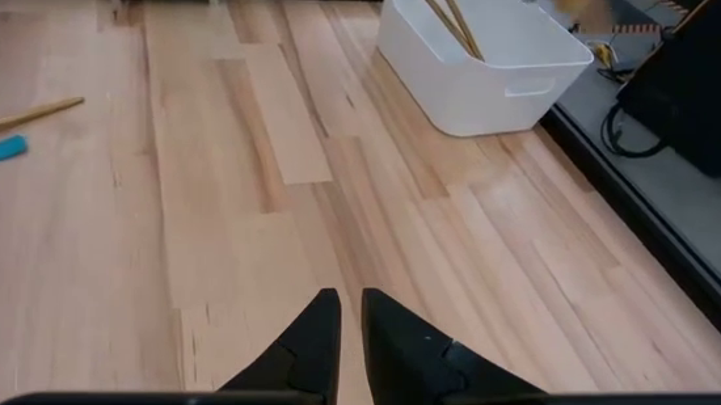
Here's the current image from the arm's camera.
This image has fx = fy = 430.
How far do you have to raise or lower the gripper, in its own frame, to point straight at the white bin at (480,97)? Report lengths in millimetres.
up: 35 millimeters

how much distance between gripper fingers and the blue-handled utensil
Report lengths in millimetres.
approximately 323 millimeters

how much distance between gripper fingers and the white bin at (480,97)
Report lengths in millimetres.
approximately 320 millimeters

